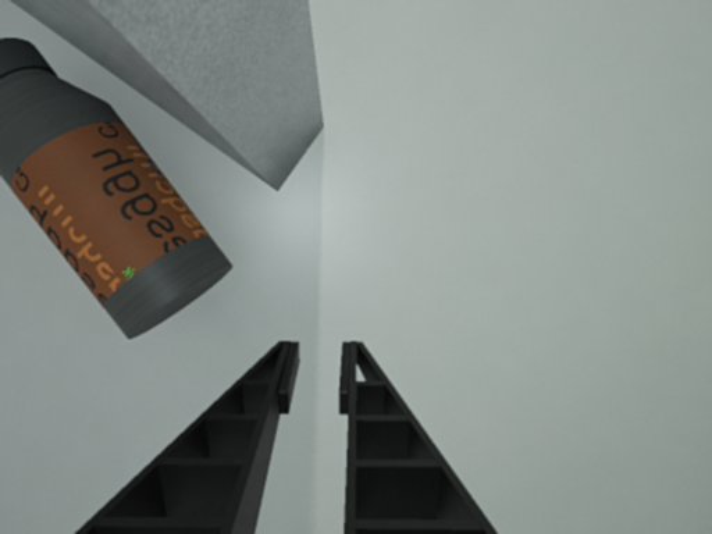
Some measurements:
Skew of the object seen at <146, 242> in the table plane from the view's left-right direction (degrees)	53
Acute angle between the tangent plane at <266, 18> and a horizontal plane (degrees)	90
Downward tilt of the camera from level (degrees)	88
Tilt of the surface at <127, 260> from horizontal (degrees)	2
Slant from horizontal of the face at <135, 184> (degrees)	47
